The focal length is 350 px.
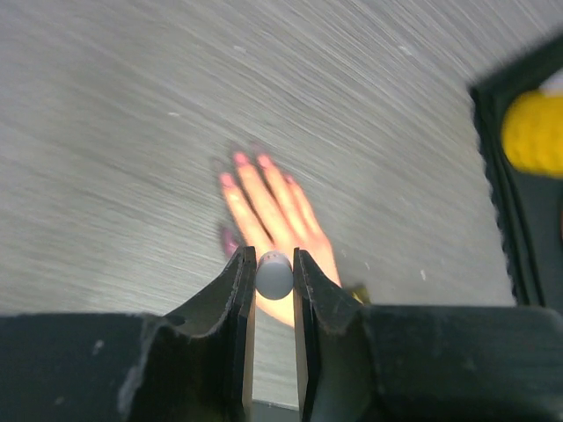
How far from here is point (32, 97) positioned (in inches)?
9.05

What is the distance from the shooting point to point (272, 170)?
28.8cm

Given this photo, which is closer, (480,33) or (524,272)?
(480,33)

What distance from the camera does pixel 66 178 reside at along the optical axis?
0.810 ft

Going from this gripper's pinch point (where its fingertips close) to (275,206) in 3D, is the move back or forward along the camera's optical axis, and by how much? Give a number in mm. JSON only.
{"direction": "forward", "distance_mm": 139}

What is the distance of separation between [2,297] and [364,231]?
0.308m

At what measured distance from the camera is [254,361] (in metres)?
0.337

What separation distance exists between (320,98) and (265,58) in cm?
5.9

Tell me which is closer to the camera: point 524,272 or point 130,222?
point 130,222

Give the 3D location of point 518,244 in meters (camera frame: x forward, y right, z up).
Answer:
(0.427, 0.295, -0.040)

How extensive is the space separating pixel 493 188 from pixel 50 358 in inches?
18.13

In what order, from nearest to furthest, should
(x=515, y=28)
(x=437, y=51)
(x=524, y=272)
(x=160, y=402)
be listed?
(x=160, y=402) → (x=437, y=51) → (x=515, y=28) → (x=524, y=272)

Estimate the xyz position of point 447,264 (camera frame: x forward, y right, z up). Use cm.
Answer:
(40.4, 19.4, -6.0)

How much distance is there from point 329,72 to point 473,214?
0.799 feet

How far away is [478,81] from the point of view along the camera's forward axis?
0.356m

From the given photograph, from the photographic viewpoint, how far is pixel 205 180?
0.283 metres

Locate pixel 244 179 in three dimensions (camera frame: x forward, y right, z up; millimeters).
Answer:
(279, -30, 27)

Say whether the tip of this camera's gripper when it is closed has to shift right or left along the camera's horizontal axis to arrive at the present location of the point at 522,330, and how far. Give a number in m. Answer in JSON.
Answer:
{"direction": "right", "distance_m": 0.026}

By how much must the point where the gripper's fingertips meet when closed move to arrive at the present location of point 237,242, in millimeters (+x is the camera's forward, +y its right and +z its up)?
(147, -35, -7)

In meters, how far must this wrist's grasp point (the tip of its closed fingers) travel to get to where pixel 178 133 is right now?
0.163

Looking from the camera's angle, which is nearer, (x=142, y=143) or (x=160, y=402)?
(x=160, y=402)

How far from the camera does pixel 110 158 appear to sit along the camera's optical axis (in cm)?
25.5

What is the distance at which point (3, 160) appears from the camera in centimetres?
23.1

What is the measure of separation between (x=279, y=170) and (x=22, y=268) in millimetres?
207

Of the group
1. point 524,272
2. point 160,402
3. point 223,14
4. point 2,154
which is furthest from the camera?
point 524,272

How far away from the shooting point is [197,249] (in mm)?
293

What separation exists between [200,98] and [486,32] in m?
0.304
